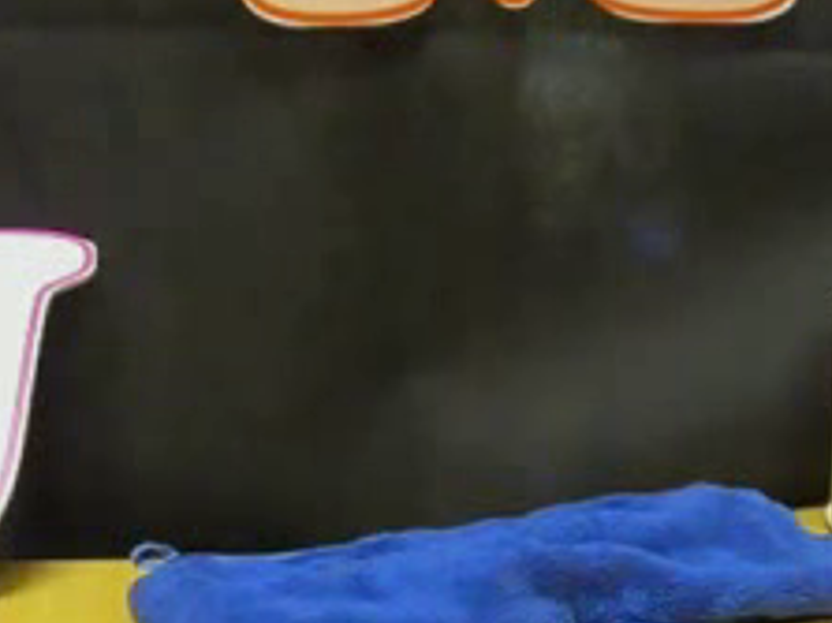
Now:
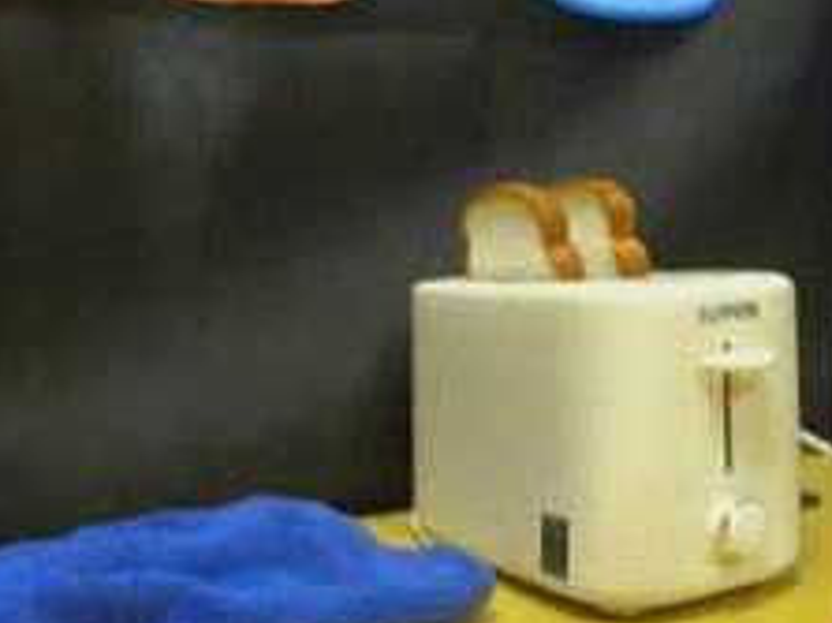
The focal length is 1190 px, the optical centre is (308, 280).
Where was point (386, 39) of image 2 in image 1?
[810, 56]
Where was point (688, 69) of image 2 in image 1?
out of view
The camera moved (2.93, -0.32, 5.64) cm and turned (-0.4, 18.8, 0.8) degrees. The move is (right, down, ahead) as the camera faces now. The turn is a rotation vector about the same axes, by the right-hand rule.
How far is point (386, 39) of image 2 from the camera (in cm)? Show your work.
Same point in image 1: (810, 56)
Lens distortion: too large to triangulate
Estimated depth: about 71.9 cm
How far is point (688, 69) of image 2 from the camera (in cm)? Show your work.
Same point in image 1: out of view, so can't triangulate
Estimated depth: about 80.3 cm
